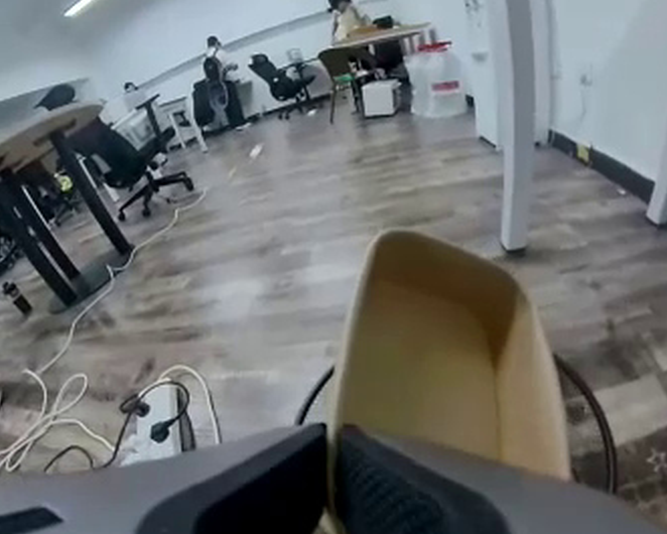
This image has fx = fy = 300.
Between point (591, 345) and point (365, 162), which is nearer the lens?
point (591, 345)
point (65, 196) vs point (452, 236), which is further away
point (65, 196)
What distance separates point (452, 236) from point (65, 196)? [m]
5.19 m
If you measured from the camera, how much farther would point (113, 146) be than point (109, 218)? [m]
0.29 m
Looking at this photo, what's the depth of point (516, 256)? [m]
0.69 m
How far is it from point (113, 146) over to point (365, 162)? [m]
1.64 m
What is the true 3D distance from point (109, 218) to point (591, 345)? [m]
1.97 m
